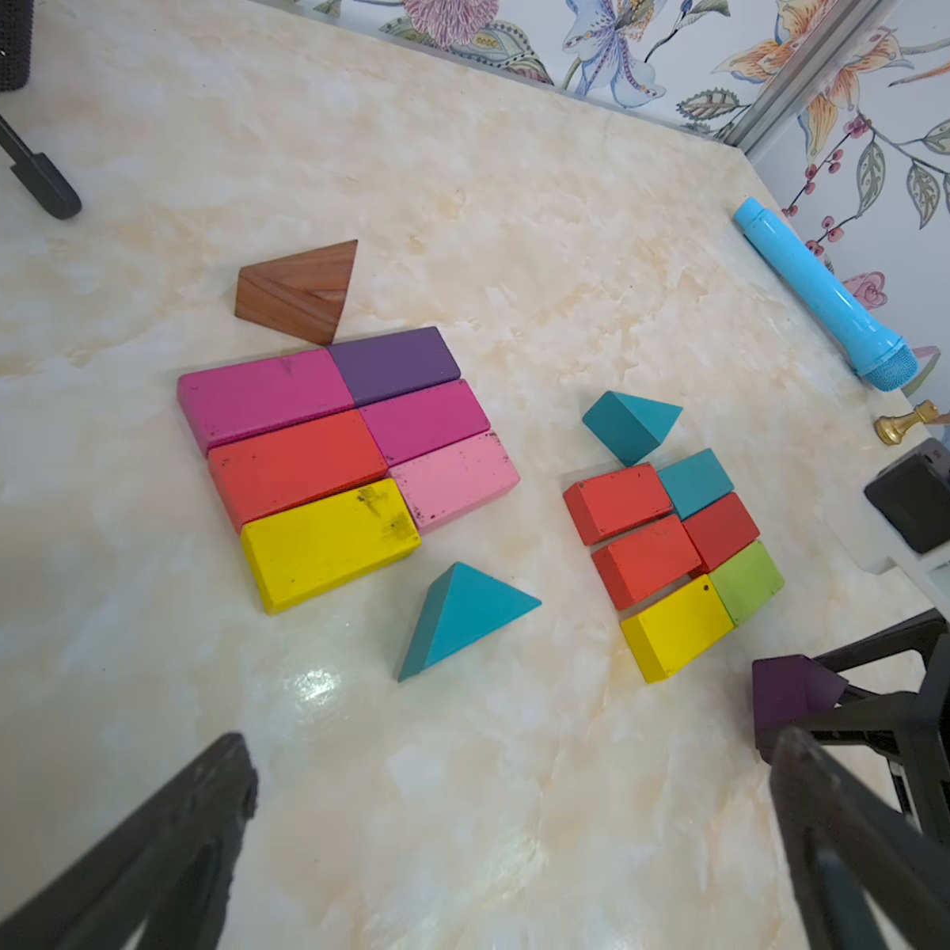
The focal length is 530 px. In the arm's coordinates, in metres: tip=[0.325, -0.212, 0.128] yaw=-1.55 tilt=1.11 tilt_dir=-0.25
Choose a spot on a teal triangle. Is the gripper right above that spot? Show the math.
Teal triangle: at (461, 613)
Spot straight below the gripper: (353, 795)
Gap right in the image ≈ 0.024 m
Gap up in the image ≈ 0.054 m
Image right, in the arm's axes = (cos(yaw), sin(yaw)) = (cos(-1.55), sin(-1.55)) = (0.021, -1.000)
Image up, in the arm's axes = (-sin(yaw), cos(yaw)) = (1.000, 0.021)
Move = gap right · image right + gap up · image up = 0.024 · (0.021, -1.000) + 0.054 · (1.000, 0.021) = (0.055, -0.023) m
Goal = tip + move = (0.325, -0.212) + (0.055, -0.023) = (0.380, -0.235) m
Length of the move = √(0.055² + (-0.023)²) = 0.060 m
Lined up (within 0.02 m)? 0.060 ≥ 0.02, so no
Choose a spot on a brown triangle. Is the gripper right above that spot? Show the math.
Brown triangle: at (303, 292)
Spot straight below the gripper: (353, 795)
Gap right in the image ≈ -0.056 m
Gap up in the image ≈ 0.171 m
Image right, in the arm's axes = (cos(yaw), sin(yaw)) = (cos(-1.55), sin(-1.55)) = (0.021, -1.000)
Image up, in the arm's axes = (-sin(yaw), cos(yaw)) = (1.000, 0.021)
Move = gap right · image right + gap up · image up = -0.056 · (0.021, -1.000) + 0.171 · (1.000, 0.021) = (0.170, 0.060) m
Goal = tip + move = (0.325, -0.212) + (0.170, 0.060) = (0.495, -0.152) m
Length of the move = √(0.170² + 0.060²) = 0.180 m
Lined up (within 0.02 m)? 0.180 ≥ 0.02, so no
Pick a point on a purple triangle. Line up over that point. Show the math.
Purple triangle: at (791, 690)
Spot straight below the gripper: (353, 795)
Gap right in the image ≈ 0.191 m
Gap up in the image ≈ 0.042 m
Image right, in the arm's axes = (cos(yaw), sin(yaw)) = (cos(-1.55), sin(-1.55)) = (0.021, -1.000)
Image up, in the arm's axes = (-sin(yaw), cos(yaw)) = (1.000, 0.021)
Move = gap right · image right + gap up · image up = 0.191 · (0.021, -1.000) + 0.042 · (1.000, 0.021) = (0.046, -0.190) m
Goal = tip + move = (0.325, -0.212) + (0.046, -0.190) = (0.371, -0.402) m
Length of the move = √(0.046² + (-0.190)²) = 0.195 m
Lined up already (within 0.02 m)? 0.195 ≥ 0.02, so no
